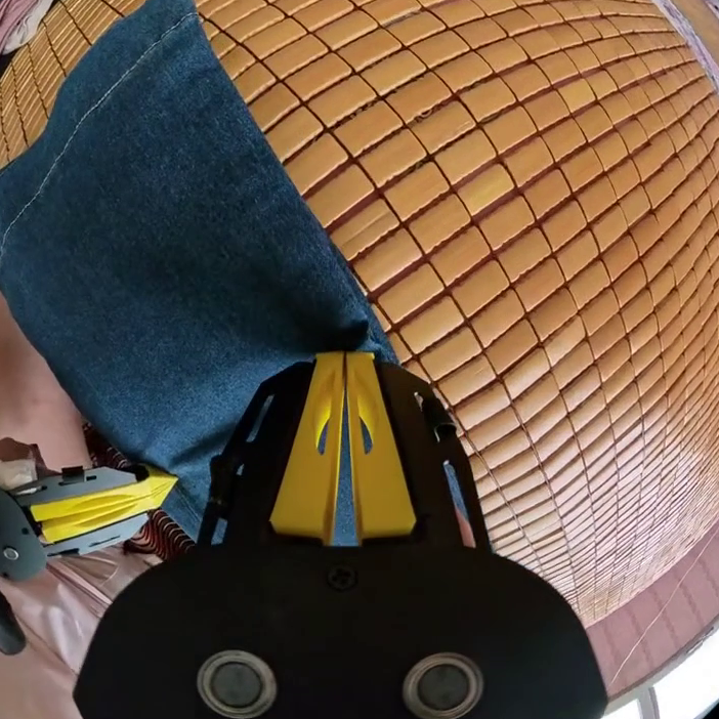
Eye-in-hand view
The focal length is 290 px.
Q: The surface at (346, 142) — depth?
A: Roughly 13.5 centimetres.
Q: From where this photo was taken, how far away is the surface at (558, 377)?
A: Roughly 18.4 centimetres.
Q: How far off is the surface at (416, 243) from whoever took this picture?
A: Roughly 15.6 centimetres.
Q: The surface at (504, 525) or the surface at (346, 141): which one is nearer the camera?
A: The surface at (346, 141).
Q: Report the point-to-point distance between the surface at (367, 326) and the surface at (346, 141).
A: Roughly 10.8 centimetres.
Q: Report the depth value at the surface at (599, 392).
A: Roughly 18.8 centimetres.
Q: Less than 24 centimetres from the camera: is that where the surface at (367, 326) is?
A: Yes.
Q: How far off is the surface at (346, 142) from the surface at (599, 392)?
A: Roughly 25.8 centimetres.
